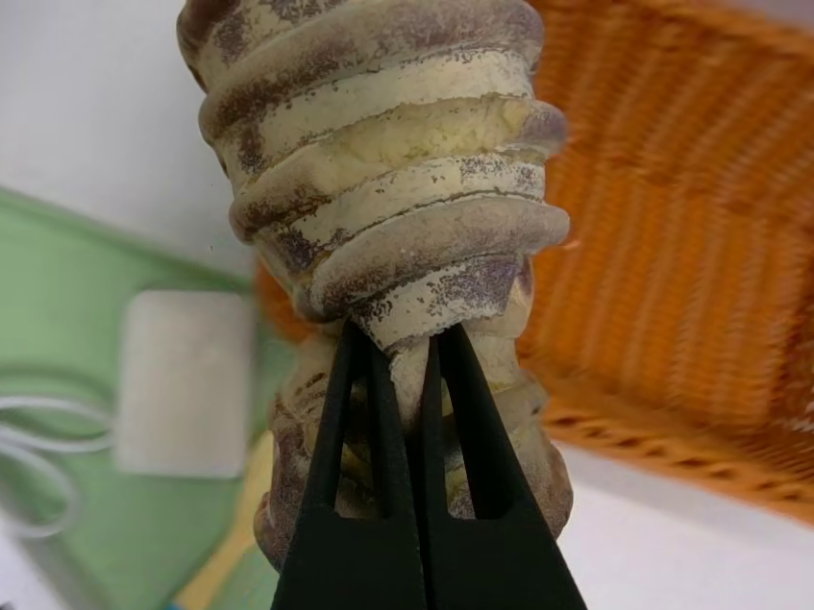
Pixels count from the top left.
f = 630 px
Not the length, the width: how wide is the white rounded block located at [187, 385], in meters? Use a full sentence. The span of the white rounded block located at [187, 385] from edge to edge is 0.061 meters.
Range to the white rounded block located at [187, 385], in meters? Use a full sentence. By my estimate, the white rounded block located at [187, 385] is 0.284 meters from the camera.
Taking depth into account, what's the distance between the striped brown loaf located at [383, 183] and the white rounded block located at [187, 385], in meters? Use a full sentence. The straight-line distance between the striped brown loaf located at [383, 183] and the white rounded block located at [187, 385] is 0.209 meters.
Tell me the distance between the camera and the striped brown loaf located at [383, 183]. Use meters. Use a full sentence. From where the picture was taken, the striped brown loaf located at [383, 183] is about 0.094 meters away.
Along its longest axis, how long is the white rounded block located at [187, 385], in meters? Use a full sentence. The real-world length of the white rounded block located at [187, 385] comes to approximately 0.085 meters.
